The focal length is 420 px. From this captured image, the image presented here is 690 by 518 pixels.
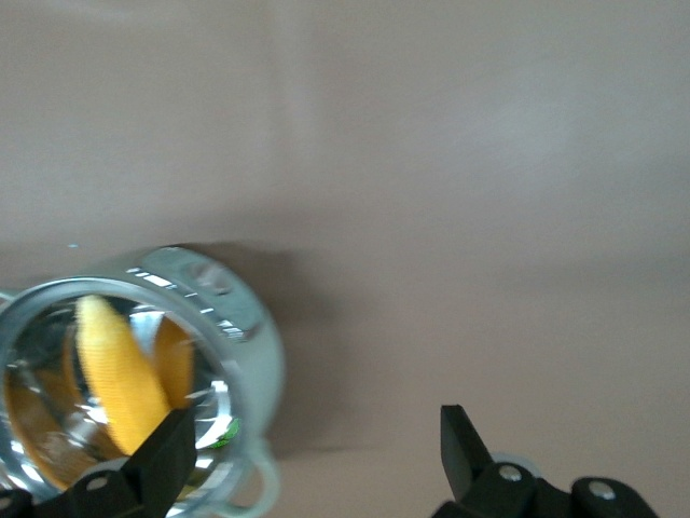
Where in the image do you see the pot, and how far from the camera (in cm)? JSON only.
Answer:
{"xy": [243, 325], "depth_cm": 36.3}

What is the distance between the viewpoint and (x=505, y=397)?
453 millimetres

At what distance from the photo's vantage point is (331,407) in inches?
18.54

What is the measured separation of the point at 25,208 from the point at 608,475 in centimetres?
70.8

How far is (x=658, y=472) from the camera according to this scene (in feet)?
1.500

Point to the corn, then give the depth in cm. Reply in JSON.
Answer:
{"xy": [113, 368], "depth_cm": 36.3}

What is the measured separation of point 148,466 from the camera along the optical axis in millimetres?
114

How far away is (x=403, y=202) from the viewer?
16.54 inches

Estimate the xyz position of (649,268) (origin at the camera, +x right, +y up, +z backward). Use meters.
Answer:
(0.303, -0.007, -0.415)

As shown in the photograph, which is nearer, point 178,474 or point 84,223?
point 178,474

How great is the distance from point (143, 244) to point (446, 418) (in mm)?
406

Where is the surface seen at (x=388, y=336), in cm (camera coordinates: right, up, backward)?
(4.4, -8.1, -44.9)

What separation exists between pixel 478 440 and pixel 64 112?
49.5 centimetres

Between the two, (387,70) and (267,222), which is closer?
(387,70)

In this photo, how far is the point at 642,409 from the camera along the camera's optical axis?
0.444 metres

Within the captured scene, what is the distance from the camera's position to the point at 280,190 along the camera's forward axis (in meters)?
0.427

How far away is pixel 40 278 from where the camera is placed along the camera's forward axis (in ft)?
1.527

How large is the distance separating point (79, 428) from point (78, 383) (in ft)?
0.139
